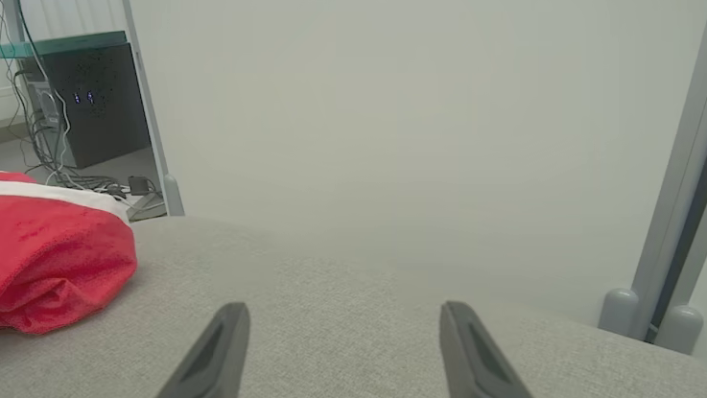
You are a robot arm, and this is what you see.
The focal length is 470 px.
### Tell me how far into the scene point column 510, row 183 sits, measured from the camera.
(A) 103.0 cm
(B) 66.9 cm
(B) 66.9 cm

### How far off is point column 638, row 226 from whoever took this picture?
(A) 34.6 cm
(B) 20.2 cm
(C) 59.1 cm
(C) 59.1 cm

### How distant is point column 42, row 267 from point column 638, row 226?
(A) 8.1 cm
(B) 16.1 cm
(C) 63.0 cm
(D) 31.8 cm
(C) 63.0 cm

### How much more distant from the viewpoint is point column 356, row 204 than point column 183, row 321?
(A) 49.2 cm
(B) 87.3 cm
(A) 49.2 cm

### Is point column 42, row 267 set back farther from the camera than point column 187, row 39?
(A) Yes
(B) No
(B) No

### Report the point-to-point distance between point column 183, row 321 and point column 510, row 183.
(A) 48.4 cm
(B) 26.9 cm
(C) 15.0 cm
(A) 48.4 cm

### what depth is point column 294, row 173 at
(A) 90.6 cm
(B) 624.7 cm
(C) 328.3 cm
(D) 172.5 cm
(A) 90.6 cm

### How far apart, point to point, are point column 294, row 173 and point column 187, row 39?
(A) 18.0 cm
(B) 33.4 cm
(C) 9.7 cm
(B) 33.4 cm

